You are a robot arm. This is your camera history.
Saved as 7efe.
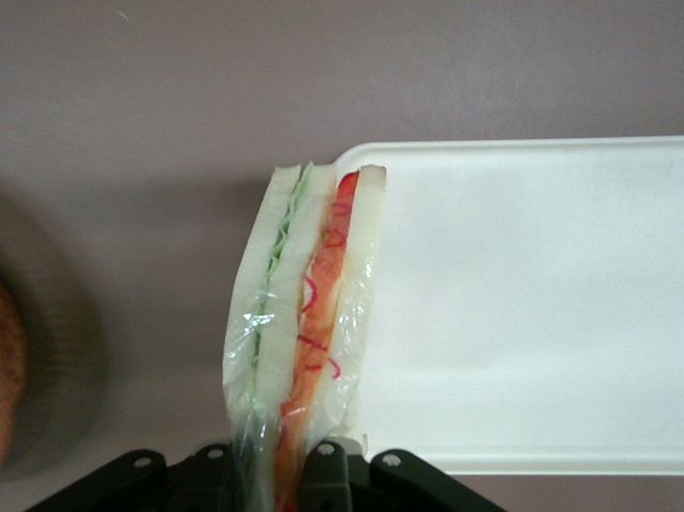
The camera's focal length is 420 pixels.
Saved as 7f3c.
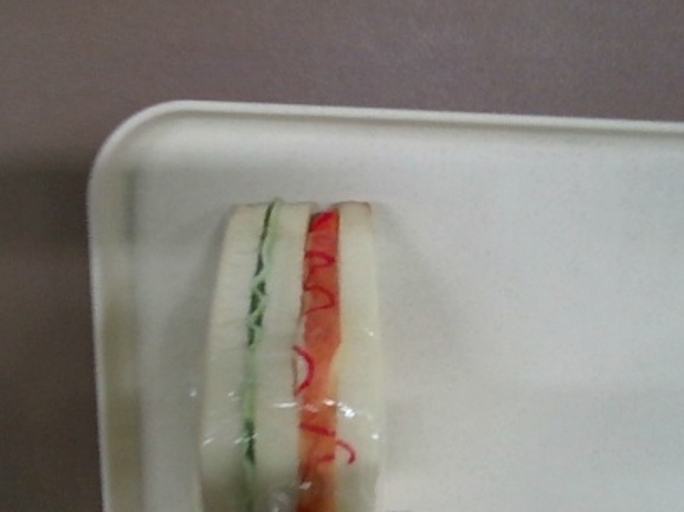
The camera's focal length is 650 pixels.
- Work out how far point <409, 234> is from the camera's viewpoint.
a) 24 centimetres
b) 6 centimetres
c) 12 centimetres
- a)
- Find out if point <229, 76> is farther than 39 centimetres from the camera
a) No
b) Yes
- a)
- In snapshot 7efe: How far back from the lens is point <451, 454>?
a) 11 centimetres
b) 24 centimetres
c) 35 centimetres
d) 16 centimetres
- c)
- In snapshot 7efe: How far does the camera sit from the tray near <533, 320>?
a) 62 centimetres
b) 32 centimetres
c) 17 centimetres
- b)
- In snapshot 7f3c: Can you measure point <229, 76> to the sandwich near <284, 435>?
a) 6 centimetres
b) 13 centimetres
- b)
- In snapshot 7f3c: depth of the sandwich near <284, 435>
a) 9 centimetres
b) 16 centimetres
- b)
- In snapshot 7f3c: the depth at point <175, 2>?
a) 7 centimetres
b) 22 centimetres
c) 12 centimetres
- b)
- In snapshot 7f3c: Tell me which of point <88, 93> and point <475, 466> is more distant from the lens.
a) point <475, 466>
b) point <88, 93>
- a)
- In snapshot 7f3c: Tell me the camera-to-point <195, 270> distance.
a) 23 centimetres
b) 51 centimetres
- a)
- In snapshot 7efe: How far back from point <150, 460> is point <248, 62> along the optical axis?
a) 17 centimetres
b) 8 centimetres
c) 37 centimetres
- a)
